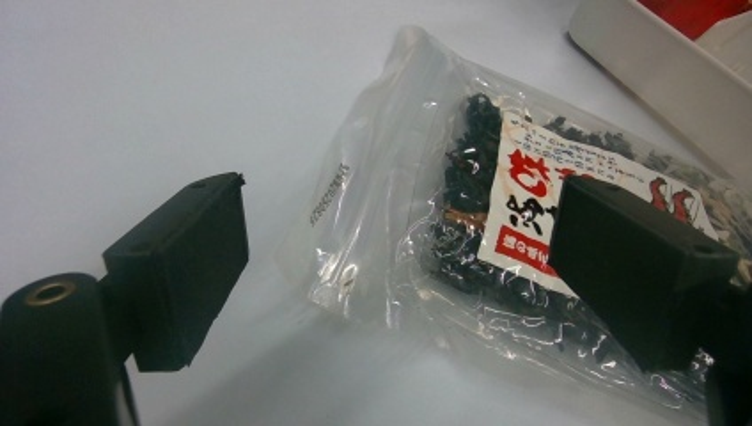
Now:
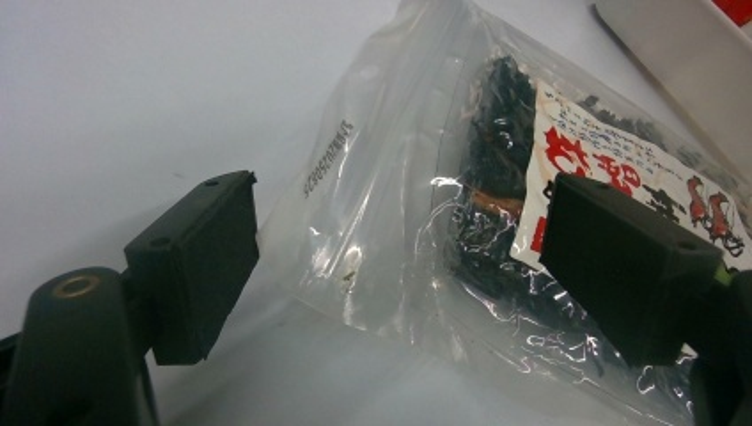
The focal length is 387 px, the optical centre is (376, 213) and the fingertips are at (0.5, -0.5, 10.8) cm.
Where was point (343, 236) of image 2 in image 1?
[343, 254]
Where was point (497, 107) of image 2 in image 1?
[467, 138]
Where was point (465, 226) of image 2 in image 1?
[437, 237]
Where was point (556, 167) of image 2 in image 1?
[518, 183]
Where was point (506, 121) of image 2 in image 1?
[474, 150]
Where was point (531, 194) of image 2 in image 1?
[494, 207]
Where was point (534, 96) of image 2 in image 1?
[500, 126]
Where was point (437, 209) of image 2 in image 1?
[413, 226]
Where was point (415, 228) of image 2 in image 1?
[396, 241]
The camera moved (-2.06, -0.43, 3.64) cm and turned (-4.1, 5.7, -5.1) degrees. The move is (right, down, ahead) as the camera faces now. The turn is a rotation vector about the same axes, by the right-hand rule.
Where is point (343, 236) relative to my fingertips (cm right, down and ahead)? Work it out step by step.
In image 1: (343, 254)
Lens distortion: small
Corrected for the turn = (343, 254) rotated by (4.1, -5.7, 5.1) degrees = (302, 222)
Shift in x = 302 − 343 = -41 px
Pixels from centre = 302 − 376 = -74 px
Depth = (focal length × move right − pixels from centre × move ahead) / shift = (387 × (-2.06) − (-74) × 3.64) / (-41) = (-797.22 − (-269.36)) / (-41) = -527.86 / (-41) = 12.9 cm
Right of the camera = (x − centre x) × depth / focal length = (343 − 376) × 12.9 / 387 = -1.1 cm
Down from the camera = (y − centre y) × depth / focal length = (236 − 213) × 12.9 / 387 = 0.8 cm
Offset = (right, down, depth) − fingertips = (-1.1, 0.8, 12.9) − (0.5, -0.5, 10.8) = (-1.6, 1.3, 2.1) cm
If I closed now, would that point be between the fingertips? no
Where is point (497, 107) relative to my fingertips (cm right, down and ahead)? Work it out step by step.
In image 1: (467, 138)
Lens distortion: small
Corrected for the turn = (467, 138) rotated by (4.1, -5.7, 5.1) degrees = (436, 117)
Shift in x = 436 − 497 = -61 px
Pixels from centre = 436 − 376 = 60 px
Depth = (focal length × move right − pixels from centre × move ahead) / shift = (387 × (-2.06) − 60 × 3.64) / (-61) = (-797.22 − 218.4) / (-61) = -1015.62 / (-61) = 16.6 cm
Right of the camera = (x − centre x) × depth / focal length = (497 − 376) × 16.6 / 387 = 5.2 cm
Down from the camera = (y − centre y) × depth / focal length = (107 − 213) × 16.6 / 387 = -4.5 cm
Offset = (right, down, depth) − fingertips = (5.2, -4.5, 16.6) − (0.5, -0.5, 10.8) = (4.7, -4.0, 5.8) cm
If I closed now, would that point be between the fingertips? no
